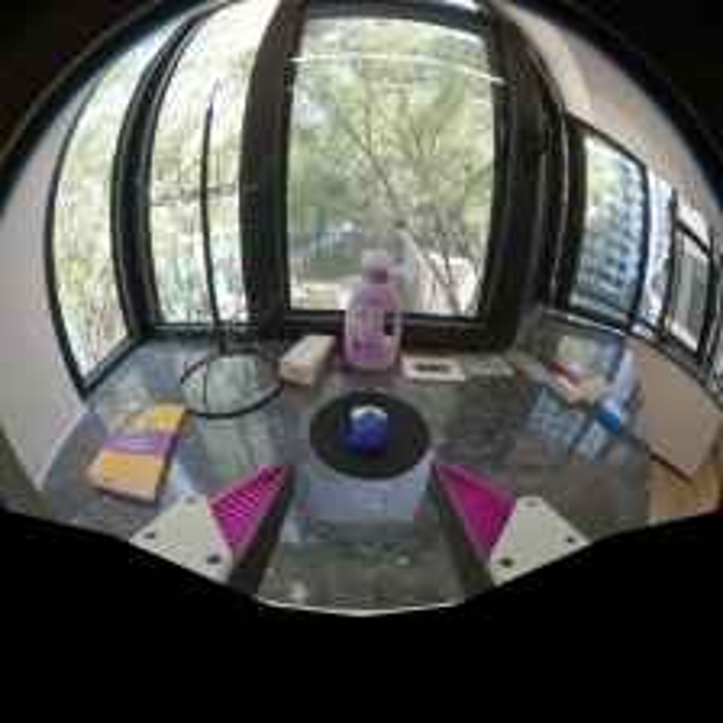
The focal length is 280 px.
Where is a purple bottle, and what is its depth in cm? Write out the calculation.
Pixel: (366, 346)
Opposite edges: (346, 311), (398, 311)
Size in pixels = 398 − 346 = 52 px
Real size ≈ 11.4 cm
Depth = focal length × real size ÷ size in pixels = 280 × 11.4 ÷ 52 = 61.4 cm
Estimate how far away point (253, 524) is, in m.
0.09
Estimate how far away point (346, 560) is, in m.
0.29
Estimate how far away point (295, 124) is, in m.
0.49
